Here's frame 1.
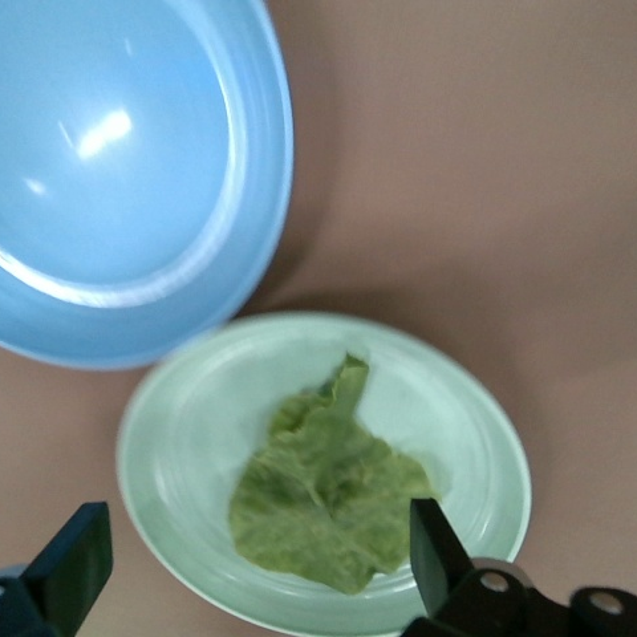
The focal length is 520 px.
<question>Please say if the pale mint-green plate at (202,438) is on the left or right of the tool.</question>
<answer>Left.</answer>
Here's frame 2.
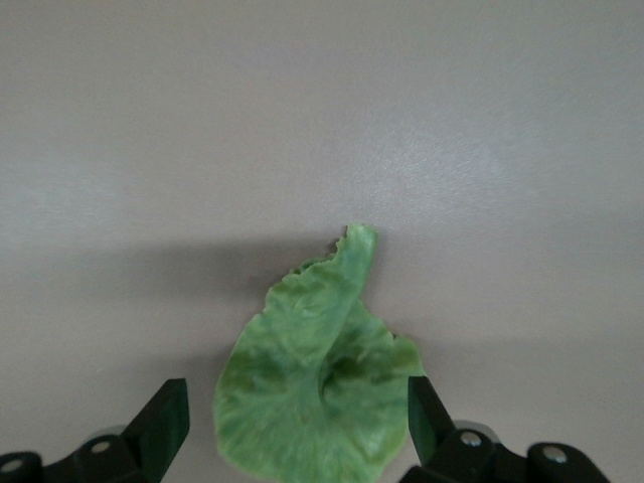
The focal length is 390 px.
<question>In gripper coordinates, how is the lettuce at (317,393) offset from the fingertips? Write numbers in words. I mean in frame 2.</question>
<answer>Right one centimetre, down two centimetres, forward three centimetres.</answer>
